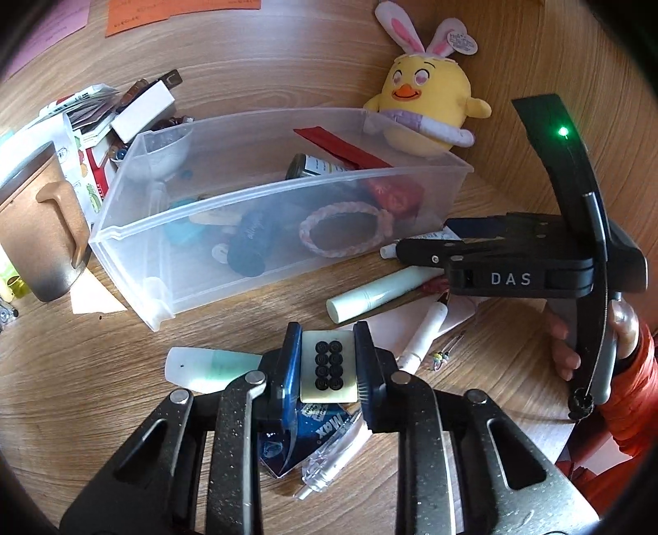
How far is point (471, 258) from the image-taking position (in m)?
0.113

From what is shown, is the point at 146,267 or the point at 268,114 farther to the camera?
the point at 268,114

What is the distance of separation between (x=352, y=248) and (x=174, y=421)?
6.02 inches

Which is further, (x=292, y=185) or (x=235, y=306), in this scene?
(x=235, y=306)

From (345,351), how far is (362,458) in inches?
2.31

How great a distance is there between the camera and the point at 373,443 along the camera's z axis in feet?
0.343

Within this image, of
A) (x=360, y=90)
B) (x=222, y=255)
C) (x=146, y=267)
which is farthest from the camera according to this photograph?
(x=360, y=90)

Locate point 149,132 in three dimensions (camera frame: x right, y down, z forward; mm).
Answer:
(-164, -123, 163)

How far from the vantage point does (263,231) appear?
0.414 ft

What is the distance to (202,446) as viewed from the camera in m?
0.058

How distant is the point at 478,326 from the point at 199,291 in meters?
0.190

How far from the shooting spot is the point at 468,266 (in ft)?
0.363

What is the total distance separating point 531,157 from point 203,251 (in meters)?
0.421

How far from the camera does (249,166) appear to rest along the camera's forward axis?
246mm

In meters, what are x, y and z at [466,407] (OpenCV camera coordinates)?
(0.042, 0.043, 0.061)

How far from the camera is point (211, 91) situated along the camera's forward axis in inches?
9.90

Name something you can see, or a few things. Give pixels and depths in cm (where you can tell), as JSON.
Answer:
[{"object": "mint tube", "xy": [206, 366], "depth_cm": 10.9}, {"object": "blue packet", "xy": [304, 432], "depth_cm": 10.0}, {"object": "clear plastic bin", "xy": [230, 197]}, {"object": "pink braided band", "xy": [341, 230]}, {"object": "brown mug", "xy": [37, 230]}, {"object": "clear pen", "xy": [333, 457]}]

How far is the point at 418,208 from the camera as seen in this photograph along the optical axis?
0.598ft
